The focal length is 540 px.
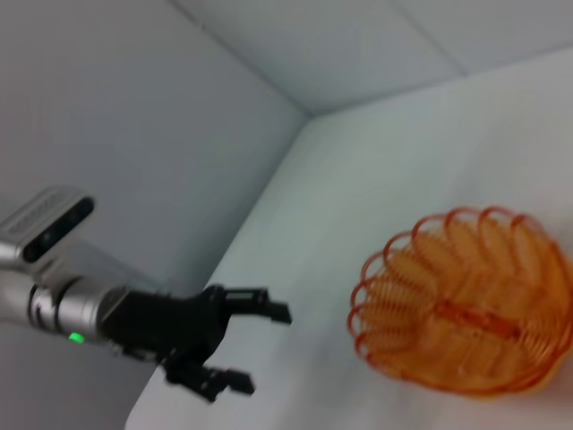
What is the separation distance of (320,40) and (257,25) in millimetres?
104

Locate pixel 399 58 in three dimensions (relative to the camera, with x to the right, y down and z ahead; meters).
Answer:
(0.121, -0.179, 0.618)

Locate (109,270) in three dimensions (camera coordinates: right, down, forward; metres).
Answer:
(-0.299, 0.088, 0.891)

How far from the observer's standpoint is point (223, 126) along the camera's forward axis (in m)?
0.908

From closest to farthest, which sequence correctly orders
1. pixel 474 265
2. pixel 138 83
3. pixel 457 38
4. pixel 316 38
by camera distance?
pixel 474 265
pixel 457 38
pixel 316 38
pixel 138 83

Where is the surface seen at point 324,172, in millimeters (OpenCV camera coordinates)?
(45, -61, 758)

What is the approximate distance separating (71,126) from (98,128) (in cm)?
3.9

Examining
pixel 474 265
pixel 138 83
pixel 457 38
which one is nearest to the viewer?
pixel 474 265

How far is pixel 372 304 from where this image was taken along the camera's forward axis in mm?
427

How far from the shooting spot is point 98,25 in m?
0.832

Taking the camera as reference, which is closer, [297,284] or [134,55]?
[297,284]

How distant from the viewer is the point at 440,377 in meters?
0.347

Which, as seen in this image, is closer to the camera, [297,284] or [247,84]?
[297,284]

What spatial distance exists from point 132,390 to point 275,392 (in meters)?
0.538

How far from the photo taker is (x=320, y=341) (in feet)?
1.715

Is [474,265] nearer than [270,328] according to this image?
Yes

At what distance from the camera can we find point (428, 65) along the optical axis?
601mm

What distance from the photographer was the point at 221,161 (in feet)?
2.993

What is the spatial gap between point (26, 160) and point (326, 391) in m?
0.597

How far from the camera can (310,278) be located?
61.2 centimetres

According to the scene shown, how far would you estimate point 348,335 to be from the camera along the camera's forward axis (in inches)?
19.39

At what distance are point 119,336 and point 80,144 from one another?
500mm

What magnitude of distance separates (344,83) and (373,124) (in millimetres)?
74
